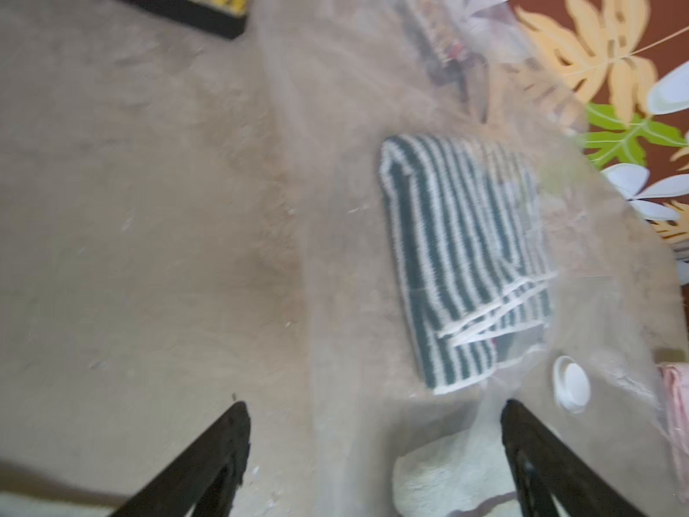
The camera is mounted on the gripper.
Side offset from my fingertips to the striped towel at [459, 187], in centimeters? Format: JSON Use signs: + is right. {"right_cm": 6.8}
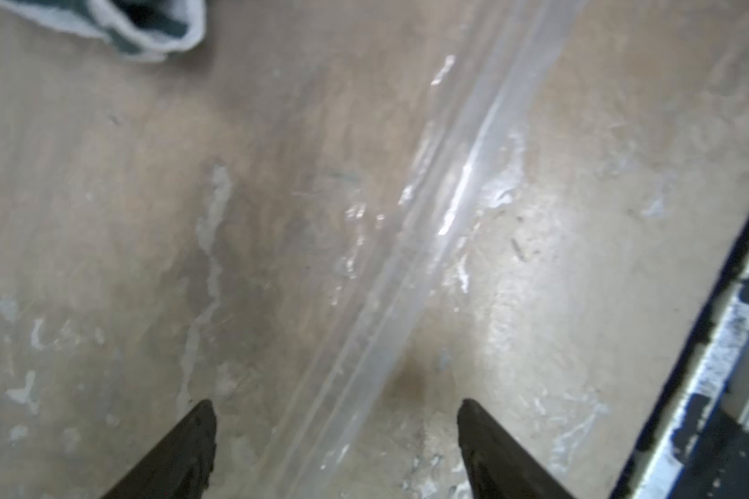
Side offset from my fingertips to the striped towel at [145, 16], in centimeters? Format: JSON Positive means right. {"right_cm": -7.1}
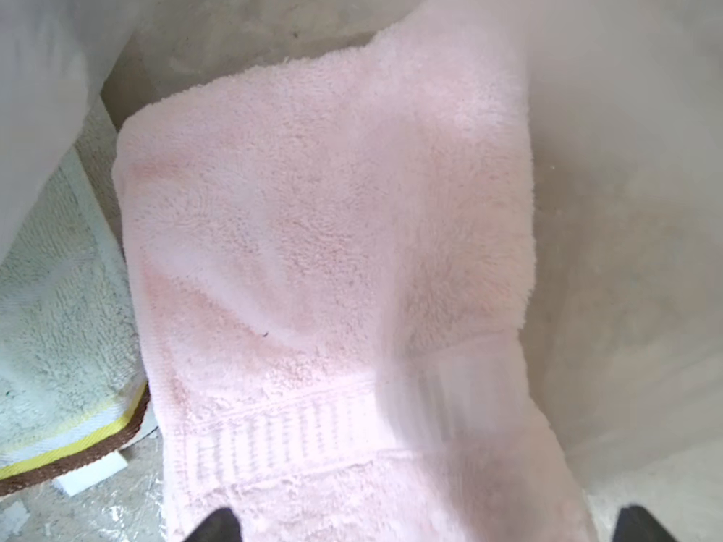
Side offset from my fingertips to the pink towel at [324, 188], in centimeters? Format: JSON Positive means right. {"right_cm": -3.5}
